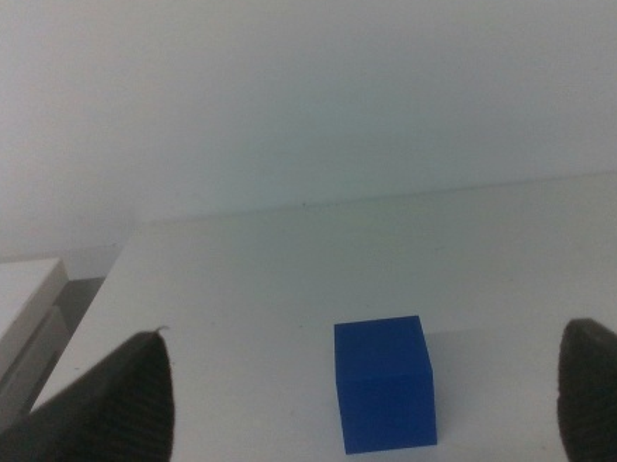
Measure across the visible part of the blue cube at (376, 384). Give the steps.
Actual size ≈ 4.7 cm
Opposite edges: (338, 389), (432, 379)
Size in pixels = √((432 − 338)² + (389 − 379)²) = 95 px
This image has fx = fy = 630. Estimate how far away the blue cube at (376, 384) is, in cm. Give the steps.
Distance = focal length × actual size / size in pixels = 630 × 4.7 / 95 = 31.2 cm
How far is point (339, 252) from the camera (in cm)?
55.7
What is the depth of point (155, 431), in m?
0.11
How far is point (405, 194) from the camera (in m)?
0.65
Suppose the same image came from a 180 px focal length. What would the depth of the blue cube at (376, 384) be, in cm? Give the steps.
Distance = focal length × actual size / size in pixels = 180 × 4.7 / 95 = 8.9 cm
